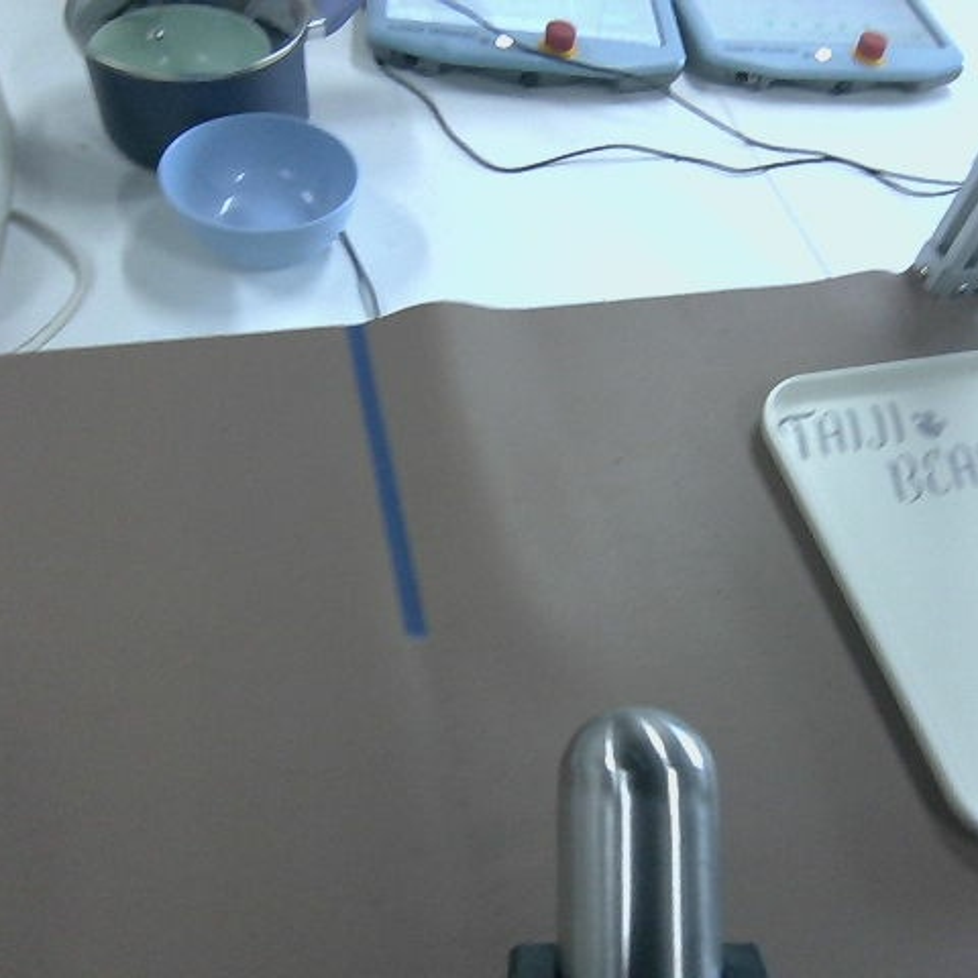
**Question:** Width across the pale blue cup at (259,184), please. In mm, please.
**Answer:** The estimated width of the pale blue cup at (259,184) is 130 mm.

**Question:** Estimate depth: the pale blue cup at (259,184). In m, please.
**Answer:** Relative to the camera, the pale blue cup at (259,184) sits at a depth of 0.712 m.

